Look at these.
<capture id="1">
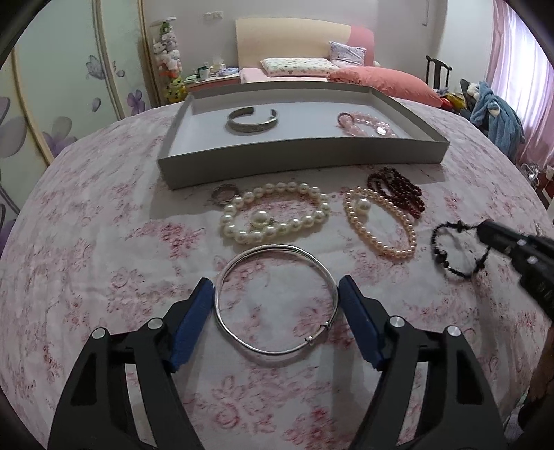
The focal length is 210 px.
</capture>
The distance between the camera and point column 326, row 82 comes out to 30.4 centimetres.
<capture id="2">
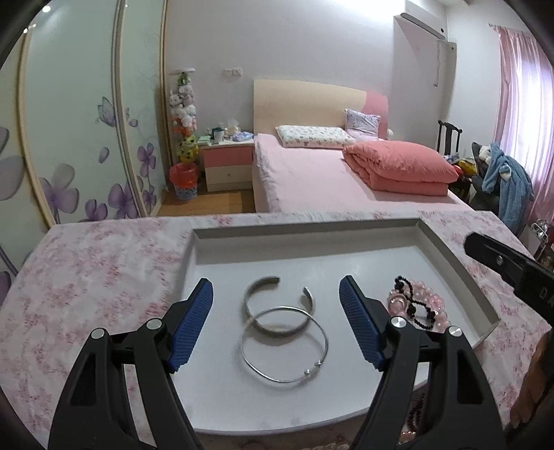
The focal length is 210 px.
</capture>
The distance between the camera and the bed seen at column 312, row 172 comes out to 126.9 centimetres.
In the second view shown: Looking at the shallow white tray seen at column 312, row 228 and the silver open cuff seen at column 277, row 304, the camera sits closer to the silver open cuff.
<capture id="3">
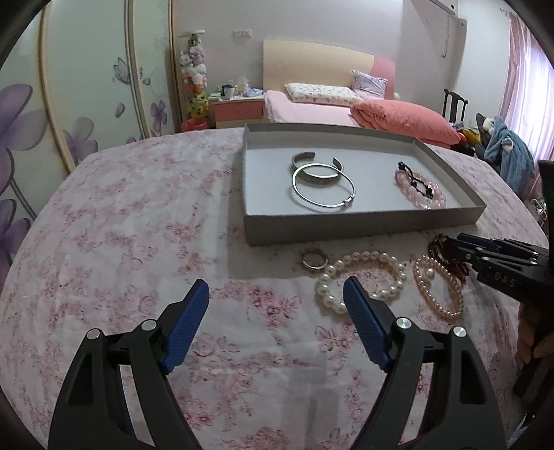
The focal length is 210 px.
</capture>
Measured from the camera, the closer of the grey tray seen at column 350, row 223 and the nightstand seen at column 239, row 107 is the grey tray.
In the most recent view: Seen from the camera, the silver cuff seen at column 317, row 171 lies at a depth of 26.5 centimetres.
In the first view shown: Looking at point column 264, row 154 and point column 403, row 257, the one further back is point column 264, row 154.
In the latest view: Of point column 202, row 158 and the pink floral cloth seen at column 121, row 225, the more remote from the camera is point column 202, row 158.
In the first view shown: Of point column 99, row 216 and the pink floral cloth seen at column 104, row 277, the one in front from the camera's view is the pink floral cloth seen at column 104, row 277.
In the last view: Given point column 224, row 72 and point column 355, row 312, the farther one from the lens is point column 224, row 72.
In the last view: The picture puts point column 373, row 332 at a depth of 7.2 centimetres.
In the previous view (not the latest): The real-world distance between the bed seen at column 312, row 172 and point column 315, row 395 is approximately 124.5 centimetres.
